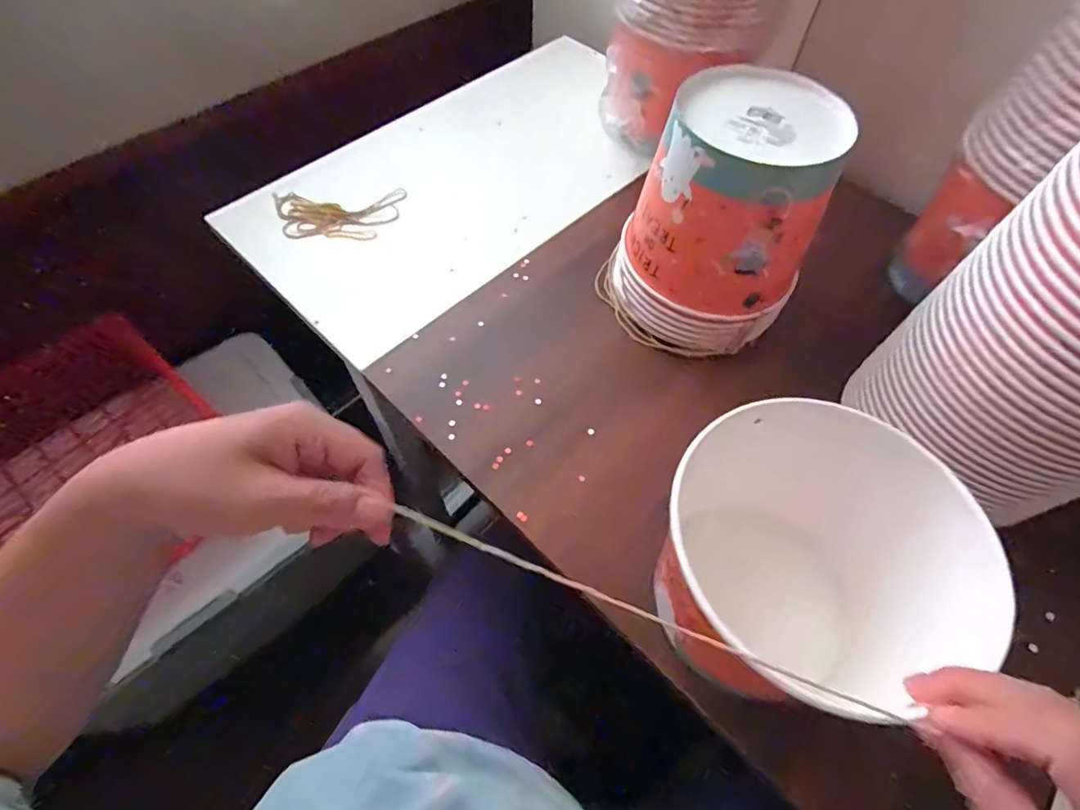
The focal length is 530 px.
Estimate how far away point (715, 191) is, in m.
0.382
